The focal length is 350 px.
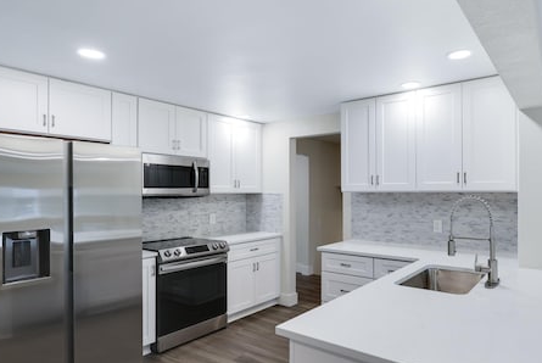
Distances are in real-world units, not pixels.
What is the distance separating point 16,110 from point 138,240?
1257mm

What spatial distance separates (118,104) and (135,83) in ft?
1.19

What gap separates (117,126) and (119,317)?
1.65 meters

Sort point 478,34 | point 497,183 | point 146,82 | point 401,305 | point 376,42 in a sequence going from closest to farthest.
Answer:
point 478,34, point 401,305, point 376,42, point 497,183, point 146,82

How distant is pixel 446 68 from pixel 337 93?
1002 millimetres

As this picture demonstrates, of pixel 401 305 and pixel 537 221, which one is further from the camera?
pixel 537 221

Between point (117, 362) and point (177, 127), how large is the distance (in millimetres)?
2228

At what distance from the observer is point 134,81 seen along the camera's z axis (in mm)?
3098

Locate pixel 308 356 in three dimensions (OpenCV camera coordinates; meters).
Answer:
(0.15, 0.68, 1.32)

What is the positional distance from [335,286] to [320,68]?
1.96 meters

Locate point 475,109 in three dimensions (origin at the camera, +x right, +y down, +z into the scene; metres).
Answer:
(1.67, -0.59, 2.71)

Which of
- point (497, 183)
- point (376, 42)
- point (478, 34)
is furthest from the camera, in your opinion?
point (497, 183)

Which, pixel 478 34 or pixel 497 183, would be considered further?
pixel 497 183

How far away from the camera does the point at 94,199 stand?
280 cm

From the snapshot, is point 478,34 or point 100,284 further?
point 100,284

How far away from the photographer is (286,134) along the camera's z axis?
4.52 m

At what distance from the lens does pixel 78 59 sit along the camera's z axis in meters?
2.63

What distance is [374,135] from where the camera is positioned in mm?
3363

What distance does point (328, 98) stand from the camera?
3446 millimetres

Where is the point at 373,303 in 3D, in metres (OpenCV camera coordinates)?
(0.49, 0.58, 1.59)

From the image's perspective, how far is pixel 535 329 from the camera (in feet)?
4.01

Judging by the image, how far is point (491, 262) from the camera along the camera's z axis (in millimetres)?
1862

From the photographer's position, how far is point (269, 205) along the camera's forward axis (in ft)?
15.5
